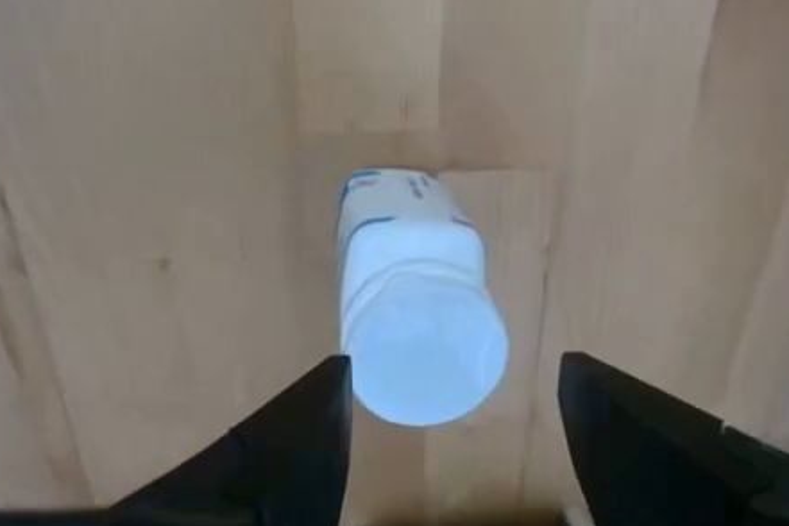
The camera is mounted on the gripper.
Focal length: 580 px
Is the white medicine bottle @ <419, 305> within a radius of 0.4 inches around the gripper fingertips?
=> No
